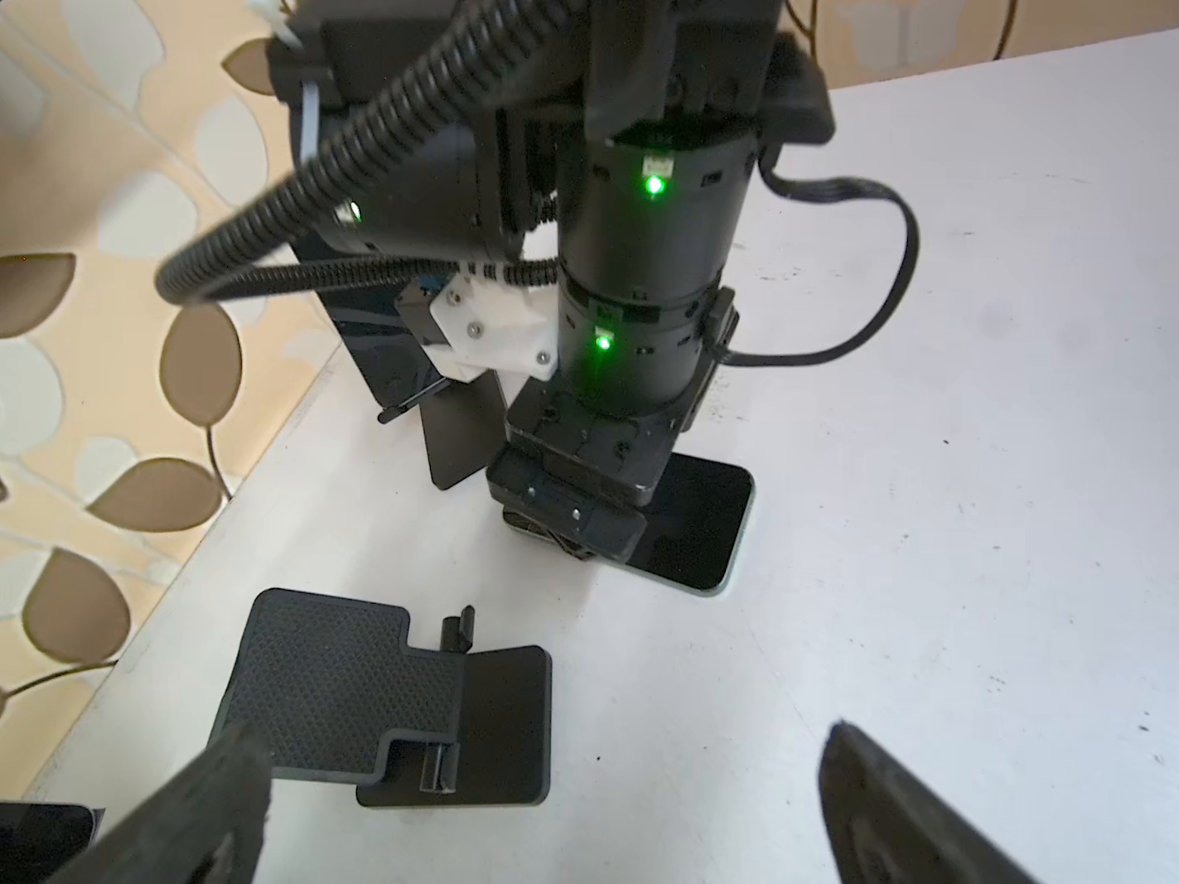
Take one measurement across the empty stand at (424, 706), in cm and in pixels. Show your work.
Physical size ≈ 15.0 cm
Edge pixels: (226, 688), (550, 718)
Apparent size = √((550 − 226)² + (718 − 688)²) = 325 px
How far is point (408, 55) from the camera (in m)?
0.128
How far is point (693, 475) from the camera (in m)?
0.318
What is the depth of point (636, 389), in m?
0.201
